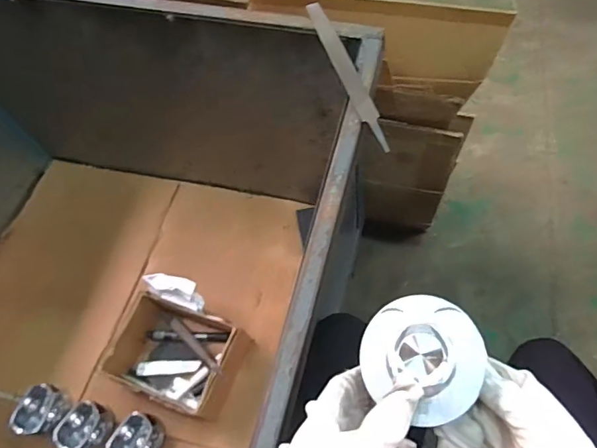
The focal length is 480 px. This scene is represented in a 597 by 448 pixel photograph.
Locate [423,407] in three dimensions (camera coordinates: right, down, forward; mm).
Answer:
(74, 108, 281)

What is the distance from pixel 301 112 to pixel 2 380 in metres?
0.720

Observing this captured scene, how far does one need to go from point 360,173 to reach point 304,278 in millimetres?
382

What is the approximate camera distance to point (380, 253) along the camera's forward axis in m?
1.179

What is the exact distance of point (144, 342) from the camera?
36.25 inches

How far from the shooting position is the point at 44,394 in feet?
2.900

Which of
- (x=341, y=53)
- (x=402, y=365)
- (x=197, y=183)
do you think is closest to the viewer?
(x=402, y=365)

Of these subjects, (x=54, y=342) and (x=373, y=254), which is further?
(x=373, y=254)

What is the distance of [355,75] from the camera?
54.4cm

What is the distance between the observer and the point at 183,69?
0.731m

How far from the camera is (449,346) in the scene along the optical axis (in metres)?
0.286

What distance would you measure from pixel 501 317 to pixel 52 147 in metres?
1.019

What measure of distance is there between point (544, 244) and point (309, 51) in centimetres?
82.9

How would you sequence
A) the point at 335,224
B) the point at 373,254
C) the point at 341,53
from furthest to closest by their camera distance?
1. the point at 373,254
2. the point at 341,53
3. the point at 335,224

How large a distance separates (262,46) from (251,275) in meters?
0.496

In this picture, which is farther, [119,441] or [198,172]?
[198,172]

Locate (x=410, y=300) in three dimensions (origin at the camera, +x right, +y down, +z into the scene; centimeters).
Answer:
(7.2, 4.9, 30.3)

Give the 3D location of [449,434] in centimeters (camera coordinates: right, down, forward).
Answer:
(10.1, 13.9, 31.6)

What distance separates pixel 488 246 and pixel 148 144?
837mm

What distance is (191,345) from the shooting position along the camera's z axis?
2.811ft

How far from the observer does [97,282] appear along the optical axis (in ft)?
3.217

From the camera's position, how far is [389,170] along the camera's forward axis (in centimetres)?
80.5

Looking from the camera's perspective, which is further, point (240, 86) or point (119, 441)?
point (119, 441)
